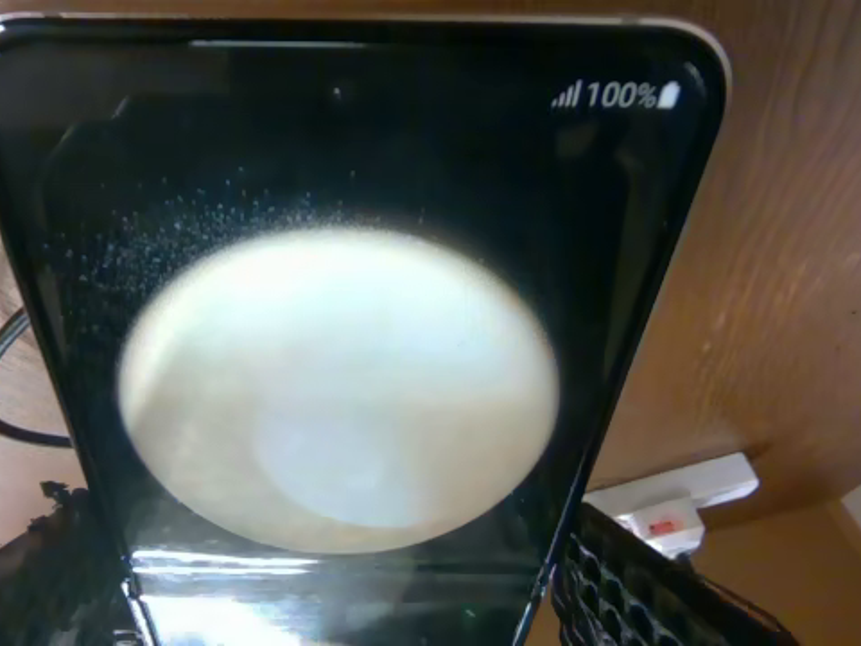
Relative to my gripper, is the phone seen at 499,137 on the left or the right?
right
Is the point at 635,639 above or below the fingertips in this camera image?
below
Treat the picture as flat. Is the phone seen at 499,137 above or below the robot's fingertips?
above
